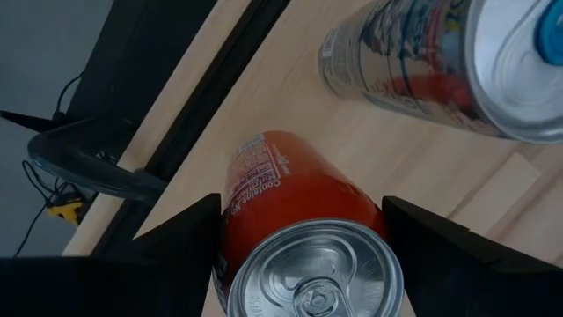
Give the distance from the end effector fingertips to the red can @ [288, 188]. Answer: 1.1 inches
